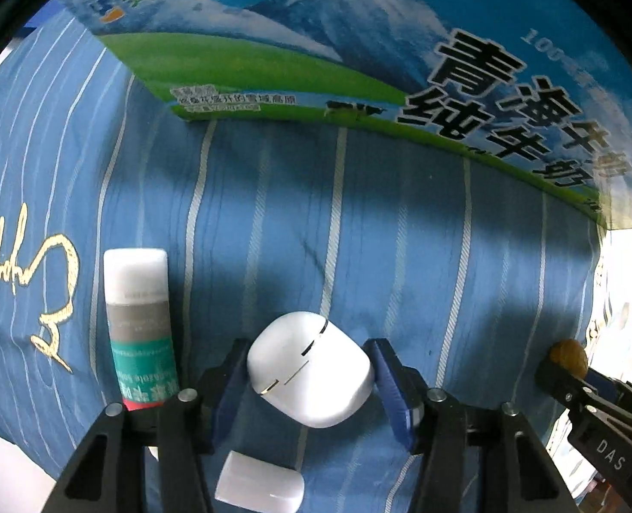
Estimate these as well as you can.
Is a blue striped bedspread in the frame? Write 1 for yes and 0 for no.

1

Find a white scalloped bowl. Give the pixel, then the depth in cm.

no white scalloped bowl in view

